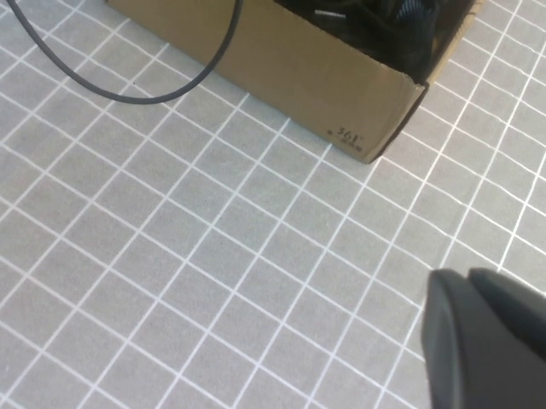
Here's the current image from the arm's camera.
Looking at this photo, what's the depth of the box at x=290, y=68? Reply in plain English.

From the viewpoint of this photo, the box at x=290, y=68 is 443mm away.

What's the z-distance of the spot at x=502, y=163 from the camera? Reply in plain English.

Along the camera's viewing axis, the spot at x=502, y=163 is 520mm out.

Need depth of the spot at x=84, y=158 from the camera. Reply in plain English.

Seen from the camera, the spot at x=84, y=158 lies at a depth of 452mm.

